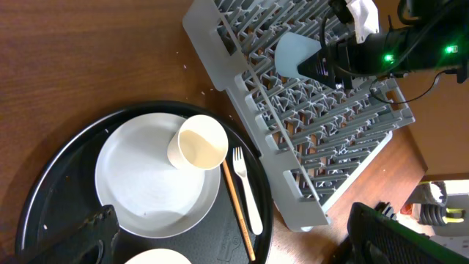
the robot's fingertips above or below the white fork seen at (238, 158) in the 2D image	Below.
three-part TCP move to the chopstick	Right: 0.01 m, down: 0.25 m, forward: 0.24 m.
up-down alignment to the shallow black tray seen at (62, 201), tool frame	Down: 0.14 m.
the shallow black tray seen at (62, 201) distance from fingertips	0.31 m.
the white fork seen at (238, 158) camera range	0.44 m.
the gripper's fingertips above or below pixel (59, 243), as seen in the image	Above.
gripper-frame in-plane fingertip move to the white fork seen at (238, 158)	Right: 0.01 m, down: 0.17 m.
